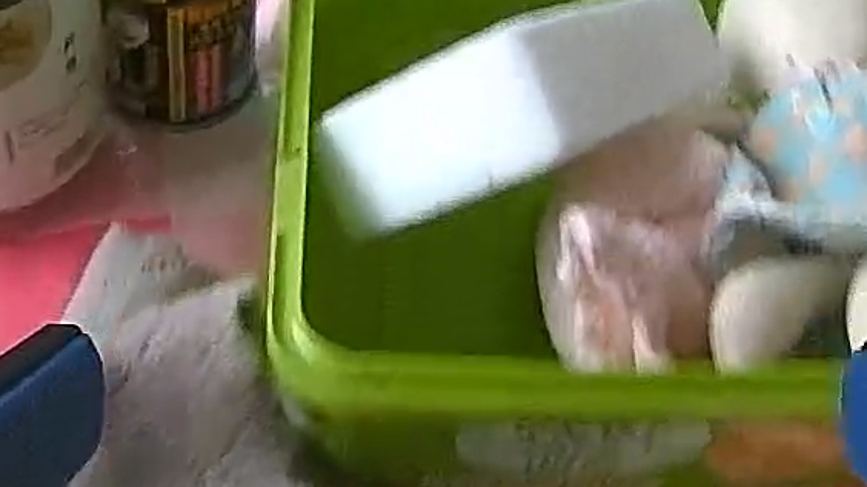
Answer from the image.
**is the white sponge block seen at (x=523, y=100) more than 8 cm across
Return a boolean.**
False

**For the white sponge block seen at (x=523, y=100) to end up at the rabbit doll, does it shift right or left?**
right

